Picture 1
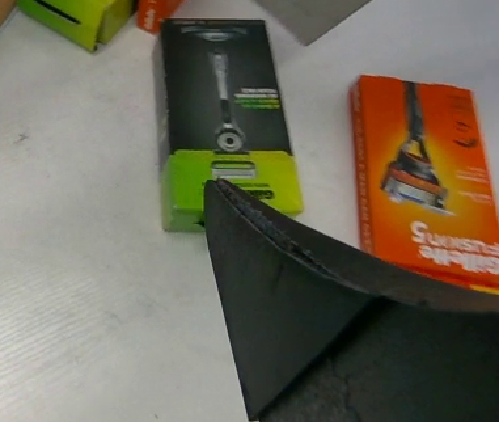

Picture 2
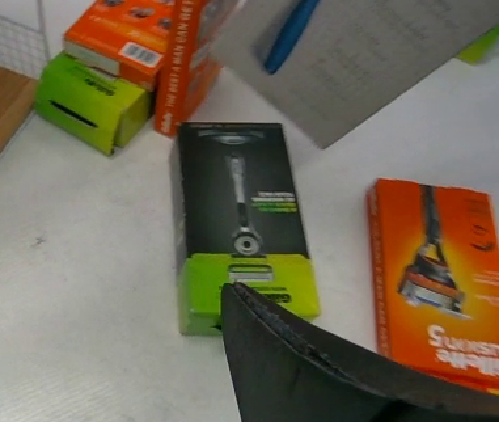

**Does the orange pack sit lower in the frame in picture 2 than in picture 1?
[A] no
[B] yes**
B

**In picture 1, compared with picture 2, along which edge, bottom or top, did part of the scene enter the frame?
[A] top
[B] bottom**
B

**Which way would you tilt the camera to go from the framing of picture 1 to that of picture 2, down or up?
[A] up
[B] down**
A

